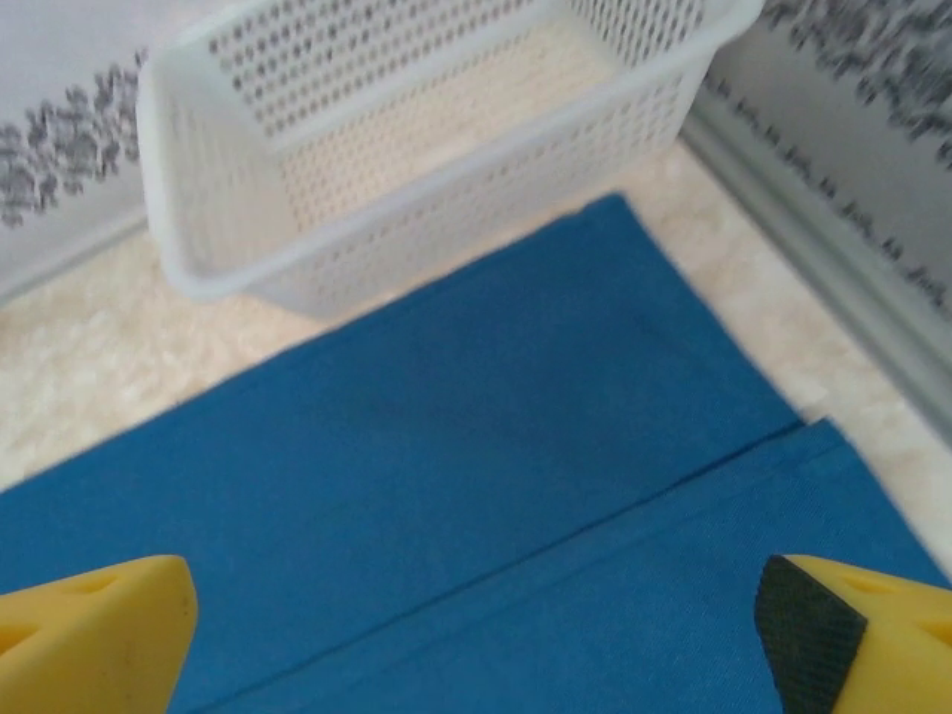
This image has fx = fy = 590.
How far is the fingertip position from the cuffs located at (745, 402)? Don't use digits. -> Twenty-five centimetres
